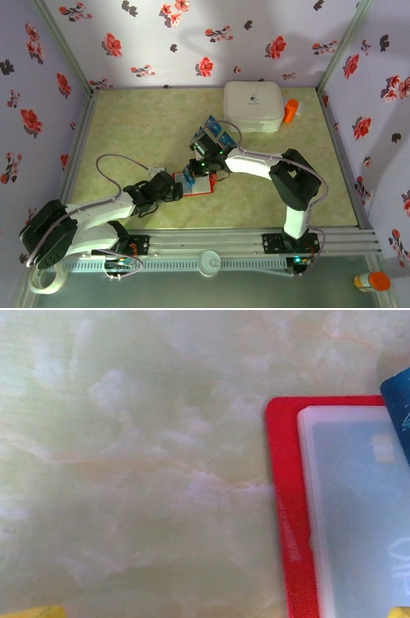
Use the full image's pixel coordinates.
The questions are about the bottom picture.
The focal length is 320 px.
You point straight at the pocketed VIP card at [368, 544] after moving 0.050 metres right and 0.006 metres up.
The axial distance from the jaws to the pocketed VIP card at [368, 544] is 0.022 metres.
